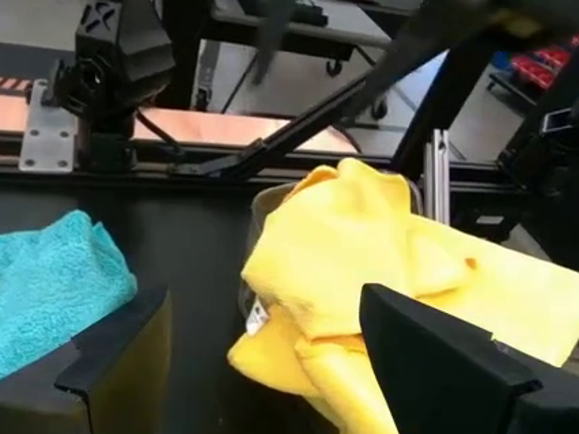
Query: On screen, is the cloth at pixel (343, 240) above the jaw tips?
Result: Yes.
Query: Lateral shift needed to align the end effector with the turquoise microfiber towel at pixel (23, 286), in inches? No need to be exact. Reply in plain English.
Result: The arm's lateral step to align the jaws with the turquoise microfiber towel at pixel (23, 286) is 6 in to the left.
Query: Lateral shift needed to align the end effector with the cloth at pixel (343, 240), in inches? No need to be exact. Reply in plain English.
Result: The arm's lateral step to align the jaws with the cloth at pixel (343, 240) is 2 in to the right.
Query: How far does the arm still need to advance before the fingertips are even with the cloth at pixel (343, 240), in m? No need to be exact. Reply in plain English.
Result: The remaining forward travel before the fingers are even with the cloth at pixel (343, 240) is 0.14 m.
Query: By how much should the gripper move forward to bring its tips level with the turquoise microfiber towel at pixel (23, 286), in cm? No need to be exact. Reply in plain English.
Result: The gripper's remaining advance to be level with the turquoise microfiber towel at pixel (23, 286) is 18 cm.
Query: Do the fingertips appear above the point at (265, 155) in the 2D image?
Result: No.
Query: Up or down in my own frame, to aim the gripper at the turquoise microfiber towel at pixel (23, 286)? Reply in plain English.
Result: In gripper coordinates, pointing straight at the turquoise microfiber towel at pixel (23, 286) requires the gripper to move down.
